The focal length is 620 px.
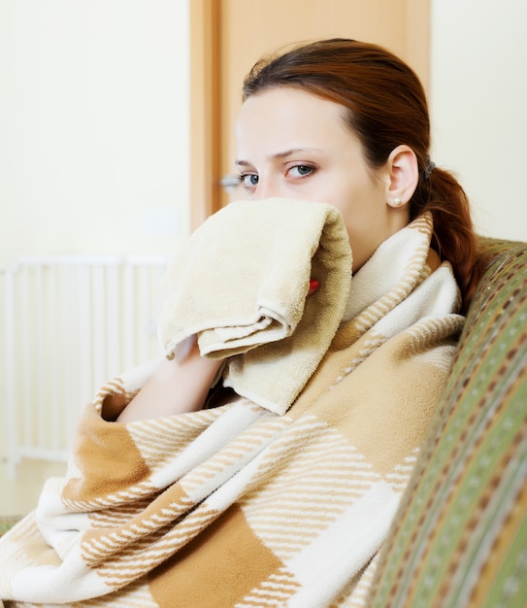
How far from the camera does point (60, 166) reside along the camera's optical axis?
245 cm

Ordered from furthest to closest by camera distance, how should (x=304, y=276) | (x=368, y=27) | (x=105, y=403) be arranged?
(x=368, y=27)
(x=105, y=403)
(x=304, y=276)

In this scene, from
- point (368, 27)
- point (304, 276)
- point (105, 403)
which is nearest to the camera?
point (304, 276)

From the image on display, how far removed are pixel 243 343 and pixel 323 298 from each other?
0.13 meters

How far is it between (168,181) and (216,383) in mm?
1652

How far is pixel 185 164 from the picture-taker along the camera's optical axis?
7.51ft

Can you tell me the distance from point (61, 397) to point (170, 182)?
0.95 meters

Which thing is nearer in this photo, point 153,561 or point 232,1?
point 153,561

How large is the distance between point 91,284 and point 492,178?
1.44 metres

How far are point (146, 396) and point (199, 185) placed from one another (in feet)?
5.18

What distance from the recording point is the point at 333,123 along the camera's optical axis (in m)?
0.84

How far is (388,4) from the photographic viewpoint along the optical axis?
2031 mm

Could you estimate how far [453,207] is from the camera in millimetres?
960

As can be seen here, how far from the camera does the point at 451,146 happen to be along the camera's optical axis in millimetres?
1812

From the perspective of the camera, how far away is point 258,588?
0.64 metres

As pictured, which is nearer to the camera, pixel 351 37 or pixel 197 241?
pixel 197 241

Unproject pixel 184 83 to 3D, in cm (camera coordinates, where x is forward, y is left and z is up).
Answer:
(228, 29, 82)

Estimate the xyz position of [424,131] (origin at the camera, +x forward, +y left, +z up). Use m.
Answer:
(0.95, -0.25, 0.27)

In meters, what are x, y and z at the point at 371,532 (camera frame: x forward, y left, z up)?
(0.61, -0.11, -0.23)

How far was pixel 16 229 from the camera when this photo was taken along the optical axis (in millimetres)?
2520

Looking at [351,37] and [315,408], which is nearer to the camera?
[315,408]

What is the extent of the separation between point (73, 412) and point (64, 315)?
0.37 m

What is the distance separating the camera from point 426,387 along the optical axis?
0.65 metres
